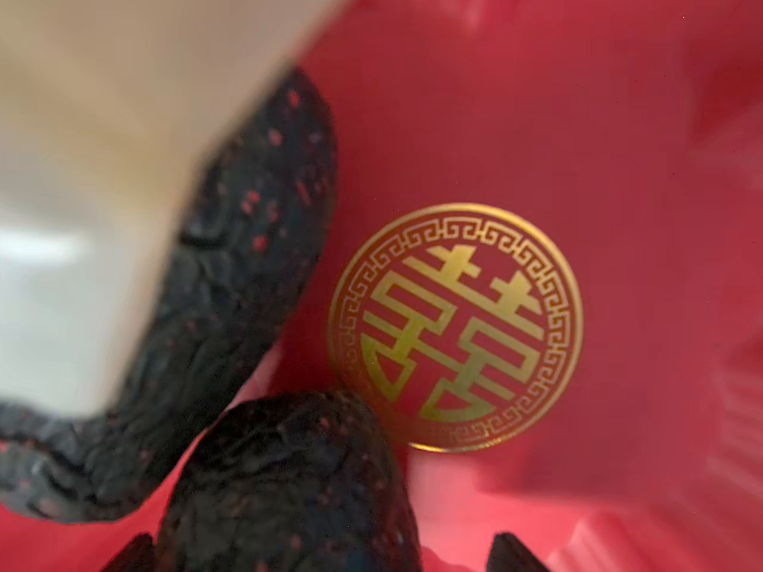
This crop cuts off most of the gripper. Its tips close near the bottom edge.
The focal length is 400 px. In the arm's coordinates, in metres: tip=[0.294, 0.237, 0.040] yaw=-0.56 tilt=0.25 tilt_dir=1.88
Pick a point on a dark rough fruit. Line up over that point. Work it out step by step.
Dark rough fruit: at (63, 469)
Where the gripper would land: (341, 483)
Error right in the picture ≈ -0.034 m
Error up in the picture ≈ 0.039 m
Picture right, in the arm's axes = (cos(yaw), sin(yaw)) = (cos(-0.56), sin(-0.56)) = (0.847, -0.531)
Picture up, in the arm's axes = (-sin(yaw), cos(yaw)) = (0.531, 0.847)
Move = error right × picture right + error up × picture up = -0.034 × (0.847, -0.531) + 0.039 × (0.531, 0.847) = (-0.008, 0.051) m
Target = tip + move = (0.294, 0.237) + (-0.008, 0.051) = (0.286, 0.288) m
Length of the move = √((-0.008)² + 0.051²) = 0.052 m
Already lined up (within 0.02 m)? 0.052 ≥ 0.02, so no
